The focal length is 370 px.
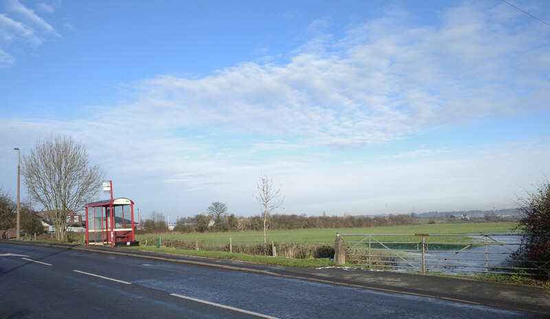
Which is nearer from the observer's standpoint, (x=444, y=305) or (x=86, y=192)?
(x=444, y=305)

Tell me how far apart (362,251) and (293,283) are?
1311cm

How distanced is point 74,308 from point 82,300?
0.86 m

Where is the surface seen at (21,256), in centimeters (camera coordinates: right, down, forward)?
(-1394, 535, 2039)

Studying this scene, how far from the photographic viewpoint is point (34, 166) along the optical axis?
3697 centimetres

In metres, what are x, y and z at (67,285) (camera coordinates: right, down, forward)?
(-6.01, 3.66, 10.74)

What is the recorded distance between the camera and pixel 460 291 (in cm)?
942

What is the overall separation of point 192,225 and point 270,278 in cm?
6173

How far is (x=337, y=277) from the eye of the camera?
38.6 feet

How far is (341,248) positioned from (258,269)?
3.41 m

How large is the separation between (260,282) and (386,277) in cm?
400

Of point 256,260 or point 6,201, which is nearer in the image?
point 256,260

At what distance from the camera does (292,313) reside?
7.35 meters

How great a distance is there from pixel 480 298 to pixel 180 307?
6909mm

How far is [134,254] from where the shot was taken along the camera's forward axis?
790 inches

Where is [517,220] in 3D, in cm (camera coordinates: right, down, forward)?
(776, 195, 1186)

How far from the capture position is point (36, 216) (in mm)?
62938

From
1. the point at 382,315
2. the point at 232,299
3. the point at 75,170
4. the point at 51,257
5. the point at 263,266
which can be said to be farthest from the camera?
the point at 75,170

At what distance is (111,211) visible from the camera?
2591 centimetres

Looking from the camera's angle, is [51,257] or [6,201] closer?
[51,257]

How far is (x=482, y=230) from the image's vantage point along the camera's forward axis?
200 ft

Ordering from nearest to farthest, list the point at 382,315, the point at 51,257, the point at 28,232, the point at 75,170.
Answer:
the point at 382,315, the point at 51,257, the point at 75,170, the point at 28,232

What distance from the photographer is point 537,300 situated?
8383mm
